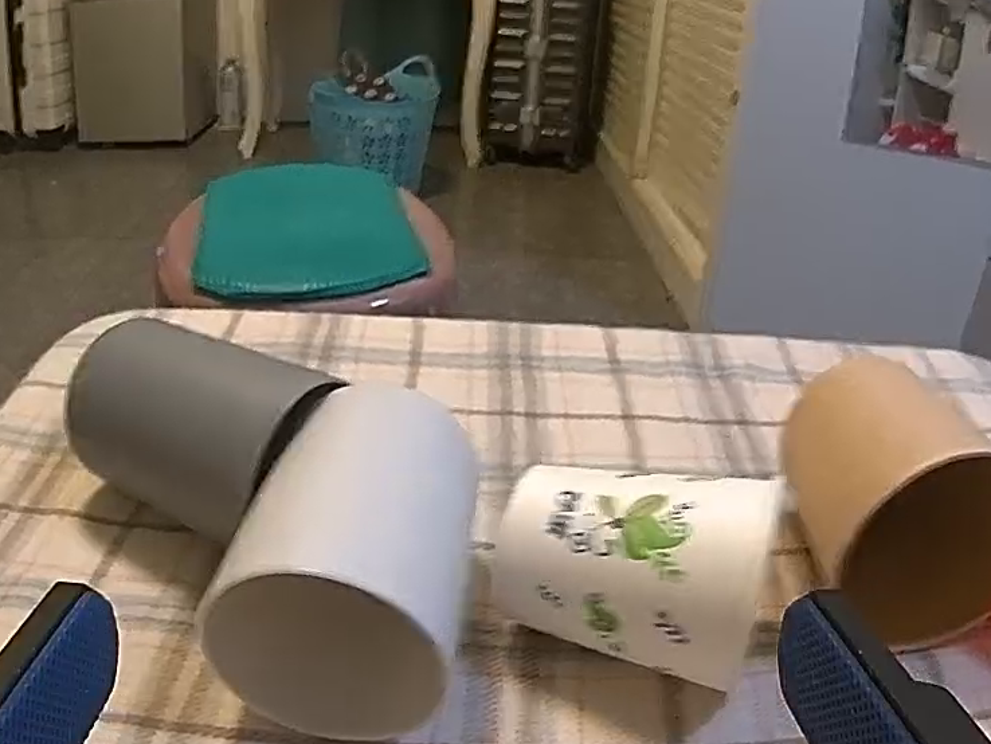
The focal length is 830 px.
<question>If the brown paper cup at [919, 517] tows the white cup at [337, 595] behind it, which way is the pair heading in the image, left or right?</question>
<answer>right</answer>
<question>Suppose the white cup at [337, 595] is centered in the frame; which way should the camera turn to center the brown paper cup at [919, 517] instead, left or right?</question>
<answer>right</answer>
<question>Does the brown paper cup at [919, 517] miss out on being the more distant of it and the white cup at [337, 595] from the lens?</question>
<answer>no</answer>
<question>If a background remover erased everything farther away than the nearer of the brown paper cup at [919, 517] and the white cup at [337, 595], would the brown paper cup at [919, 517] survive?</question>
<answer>no</answer>
